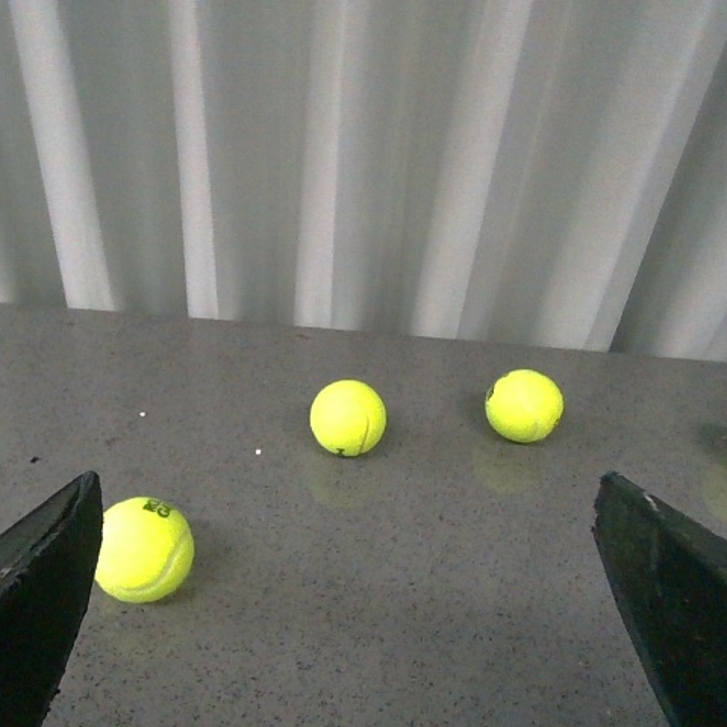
**After a 100 millimeters push forward along its pointing axis, is the end effector still shy of the tennis ball seen at x=146, y=553? (yes/no)**
Yes.

**Relative to the TCP, is the tennis ball seen at x=146, y=553 off to the right? (yes/no)**
No.

**In the wrist-mounted camera's frame, is an up or a down shift needed to point at the tennis ball seen at x=146, y=553?**
To line up on the tennis ball seen at x=146, y=553, the camera view shows the gripper should go down.

